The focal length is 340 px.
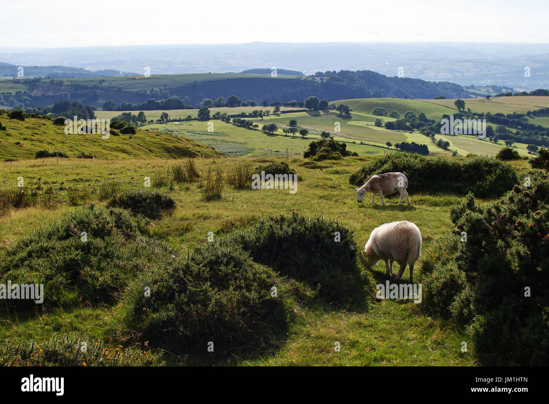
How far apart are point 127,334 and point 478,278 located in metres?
6.76

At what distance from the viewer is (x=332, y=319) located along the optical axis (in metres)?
6.99

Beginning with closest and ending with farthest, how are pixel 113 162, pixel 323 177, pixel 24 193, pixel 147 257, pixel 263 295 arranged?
pixel 263 295 → pixel 147 257 → pixel 24 193 → pixel 323 177 → pixel 113 162

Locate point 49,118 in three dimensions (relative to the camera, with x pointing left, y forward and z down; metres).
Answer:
(39.77, 59.94, -14.83)

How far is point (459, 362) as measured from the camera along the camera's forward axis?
18.5ft

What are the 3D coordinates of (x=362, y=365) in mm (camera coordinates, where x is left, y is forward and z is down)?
(-1416, 5477, 2644)

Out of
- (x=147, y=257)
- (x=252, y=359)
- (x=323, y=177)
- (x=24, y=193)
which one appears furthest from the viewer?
(x=323, y=177)

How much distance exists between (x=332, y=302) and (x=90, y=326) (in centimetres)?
500

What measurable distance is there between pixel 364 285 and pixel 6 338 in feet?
24.3

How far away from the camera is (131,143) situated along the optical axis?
5475cm

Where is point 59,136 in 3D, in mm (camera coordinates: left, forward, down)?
(29760, 46875, -9024)

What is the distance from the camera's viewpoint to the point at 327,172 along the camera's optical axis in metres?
26.0

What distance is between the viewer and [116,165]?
2738 cm

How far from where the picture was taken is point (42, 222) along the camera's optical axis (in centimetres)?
1139

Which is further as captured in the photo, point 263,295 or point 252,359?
point 263,295

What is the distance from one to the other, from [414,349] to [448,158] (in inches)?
715

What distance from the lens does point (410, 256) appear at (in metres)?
8.69

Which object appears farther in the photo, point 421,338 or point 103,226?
point 103,226

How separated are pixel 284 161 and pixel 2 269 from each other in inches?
1003

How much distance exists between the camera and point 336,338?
620cm

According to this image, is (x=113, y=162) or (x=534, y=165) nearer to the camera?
(x=534, y=165)

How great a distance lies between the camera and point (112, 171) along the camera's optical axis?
80.1 ft
